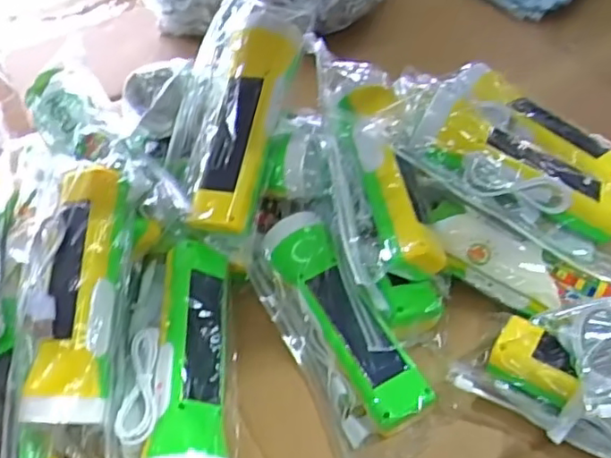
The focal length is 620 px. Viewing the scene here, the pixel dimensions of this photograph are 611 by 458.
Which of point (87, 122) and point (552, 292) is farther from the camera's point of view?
point (87, 122)

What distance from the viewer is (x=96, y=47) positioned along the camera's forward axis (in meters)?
0.775

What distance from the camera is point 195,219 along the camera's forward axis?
0.436 m

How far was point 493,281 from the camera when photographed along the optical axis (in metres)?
0.443

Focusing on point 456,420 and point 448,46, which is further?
point 448,46

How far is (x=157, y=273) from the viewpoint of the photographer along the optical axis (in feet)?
1.502

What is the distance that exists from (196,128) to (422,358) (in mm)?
237

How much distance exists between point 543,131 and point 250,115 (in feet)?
0.791

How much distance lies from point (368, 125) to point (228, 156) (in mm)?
105

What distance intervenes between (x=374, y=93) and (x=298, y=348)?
19.9 centimetres

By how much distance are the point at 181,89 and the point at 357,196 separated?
160 mm

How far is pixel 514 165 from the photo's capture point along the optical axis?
444 millimetres

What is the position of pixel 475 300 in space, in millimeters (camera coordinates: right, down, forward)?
(132, 55, 480)

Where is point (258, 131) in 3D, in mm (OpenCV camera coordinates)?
(-34, -69, 447)

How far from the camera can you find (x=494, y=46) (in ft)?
2.192

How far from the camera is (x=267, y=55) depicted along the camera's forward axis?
463mm

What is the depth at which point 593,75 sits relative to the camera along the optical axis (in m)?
0.637

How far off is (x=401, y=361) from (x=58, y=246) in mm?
238

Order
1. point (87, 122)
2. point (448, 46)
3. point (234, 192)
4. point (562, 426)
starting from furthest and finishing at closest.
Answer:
point (448, 46), point (87, 122), point (234, 192), point (562, 426)

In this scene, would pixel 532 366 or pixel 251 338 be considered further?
pixel 251 338

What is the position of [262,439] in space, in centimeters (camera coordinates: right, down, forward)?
(-2.9, 14.2, 42.4)

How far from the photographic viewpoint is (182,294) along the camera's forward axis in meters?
0.426

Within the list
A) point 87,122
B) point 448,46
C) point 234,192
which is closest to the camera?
point 234,192
